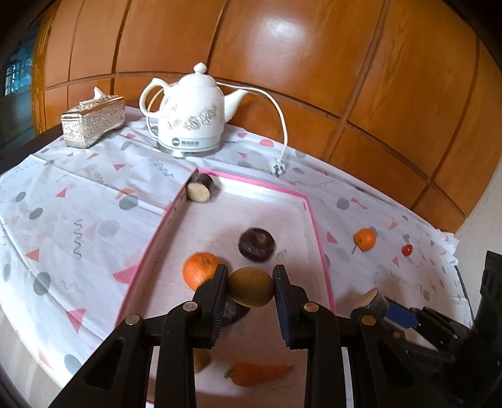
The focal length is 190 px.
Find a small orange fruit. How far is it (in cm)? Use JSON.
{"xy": [199, 268], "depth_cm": 15.9}
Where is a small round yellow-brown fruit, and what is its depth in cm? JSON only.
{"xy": [250, 287], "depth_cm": 10.7}
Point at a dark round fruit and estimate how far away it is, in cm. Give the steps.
Position in the image: (257, 244)
Opposite edges: (240, 236), (273, 252)
Span in the image = √((273 - 240)² + (252 - 236)²) = 37 px
True span ≈ 4.2 cm
Distance = focal length · true span / span in the image = 190 · 4.2 / 37 = 21.6 cm
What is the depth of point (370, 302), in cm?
13.2
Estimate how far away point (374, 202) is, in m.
0.475
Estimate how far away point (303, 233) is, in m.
0.282
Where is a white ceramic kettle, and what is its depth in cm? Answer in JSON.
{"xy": [192, 115], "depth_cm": 31.7}
